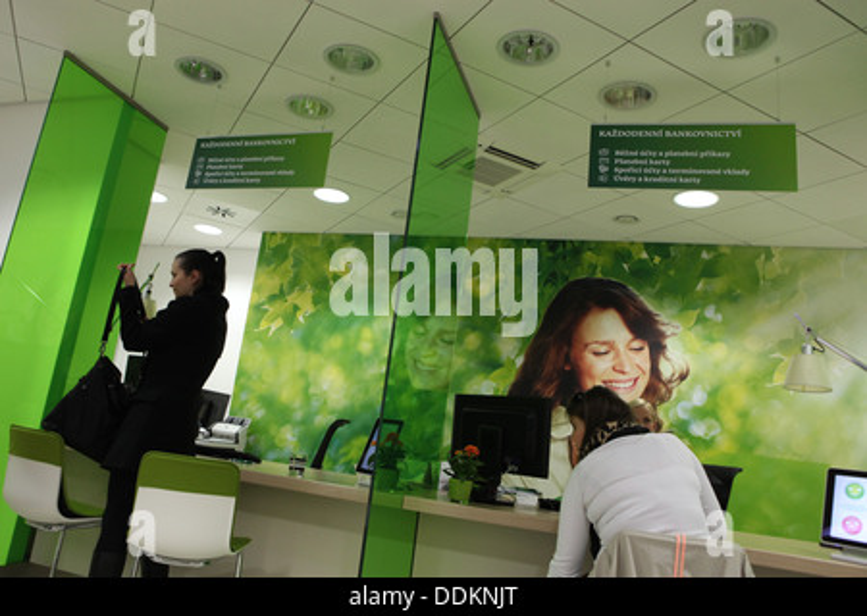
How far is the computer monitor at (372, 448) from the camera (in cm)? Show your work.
Edge pixels: (391, 418), (366, 474)
True size ≈ 27.9 cm
Apparent size = √((391 - 366)² + (474 - 418)²) = 61 px
Focal length ≈ 610 px
Distance = focal length · true size / apparent size = 610 · 27.9 / 61 = 279.0 cm
